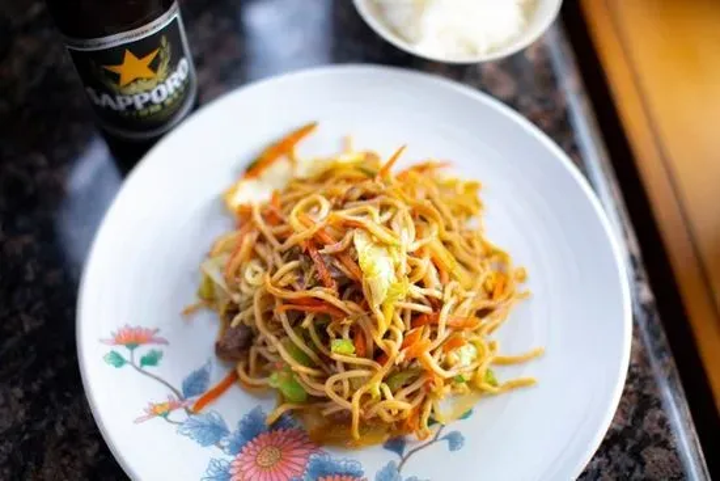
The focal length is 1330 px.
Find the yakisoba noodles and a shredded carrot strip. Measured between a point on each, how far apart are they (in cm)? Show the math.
Yakisoba noodles: pixel (361, 292), depth: about 59.9 cm
Shredded carrot strip: pixel (279, 150), depth: about 67.7 cm
Difference in the image plane: about 8.1 cm
Depth difference = 67.7 - 59.9 = 7.8 cm
Distance = sqrt(difference in the image plane^2 + depth difference^2) = sqrt(8.1^2 + 7.8^2) = 11.2 cm
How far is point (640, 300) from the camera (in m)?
0.679
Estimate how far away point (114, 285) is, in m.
0.633
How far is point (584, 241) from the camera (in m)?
0.641
